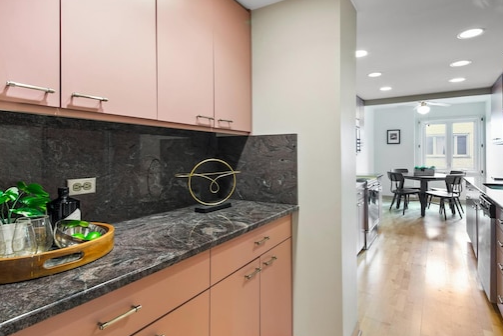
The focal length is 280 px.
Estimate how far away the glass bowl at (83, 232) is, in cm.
103.7
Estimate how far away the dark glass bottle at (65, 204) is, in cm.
113.5
